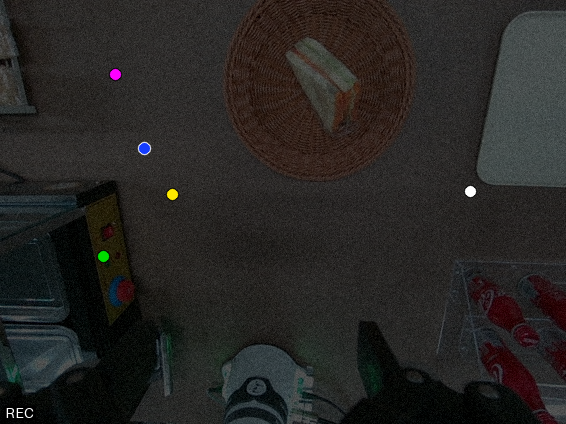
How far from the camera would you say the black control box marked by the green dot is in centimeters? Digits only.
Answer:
60.5
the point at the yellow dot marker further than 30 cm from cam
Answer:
Yes.
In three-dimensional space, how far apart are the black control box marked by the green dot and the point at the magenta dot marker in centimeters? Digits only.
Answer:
32.0
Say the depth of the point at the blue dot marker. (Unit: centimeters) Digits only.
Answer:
63.0
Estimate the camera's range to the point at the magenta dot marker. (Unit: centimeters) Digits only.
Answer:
59.3
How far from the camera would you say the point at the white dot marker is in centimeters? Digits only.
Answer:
60.8
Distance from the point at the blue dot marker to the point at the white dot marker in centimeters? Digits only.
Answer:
59.4
